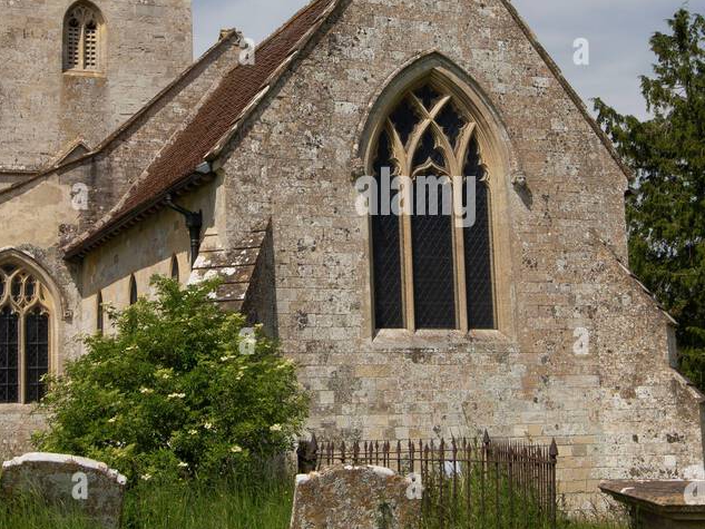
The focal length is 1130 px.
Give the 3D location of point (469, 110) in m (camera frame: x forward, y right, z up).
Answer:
(16.12, 1.68, 2.21)

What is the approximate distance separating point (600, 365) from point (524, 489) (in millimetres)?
5918

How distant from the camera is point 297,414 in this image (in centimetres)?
1225

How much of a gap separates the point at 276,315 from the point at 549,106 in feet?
17.2

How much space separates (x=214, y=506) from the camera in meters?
9.18

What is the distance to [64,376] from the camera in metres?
14.7

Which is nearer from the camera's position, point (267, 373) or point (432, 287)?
point (267, 373)

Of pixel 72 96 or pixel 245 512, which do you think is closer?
pixel 245 512

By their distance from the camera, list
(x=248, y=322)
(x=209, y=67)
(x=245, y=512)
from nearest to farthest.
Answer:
1. (x=245, y=512)
2. (x=248, y=322)
3. (x=209, y=67)

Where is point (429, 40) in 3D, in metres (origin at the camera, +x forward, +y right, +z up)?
(15.81, 1.08, 3.15)

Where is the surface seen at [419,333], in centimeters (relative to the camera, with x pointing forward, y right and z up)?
(1515, 90, -93)

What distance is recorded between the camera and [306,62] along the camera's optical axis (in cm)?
1513

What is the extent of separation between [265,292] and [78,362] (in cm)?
274

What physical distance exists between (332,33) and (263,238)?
9.92ft

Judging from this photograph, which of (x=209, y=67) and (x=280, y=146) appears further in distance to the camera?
(x=209, y=67)

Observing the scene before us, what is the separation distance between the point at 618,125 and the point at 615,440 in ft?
45.0

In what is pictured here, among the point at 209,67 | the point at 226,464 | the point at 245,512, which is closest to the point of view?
the point at 245,512

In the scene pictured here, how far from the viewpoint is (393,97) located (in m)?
15.6

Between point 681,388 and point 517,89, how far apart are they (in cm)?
487

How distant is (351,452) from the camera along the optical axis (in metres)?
13.5

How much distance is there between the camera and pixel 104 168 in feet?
72.0

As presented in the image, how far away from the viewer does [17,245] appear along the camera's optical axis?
70.4 feet

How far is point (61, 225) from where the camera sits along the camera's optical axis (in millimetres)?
21676
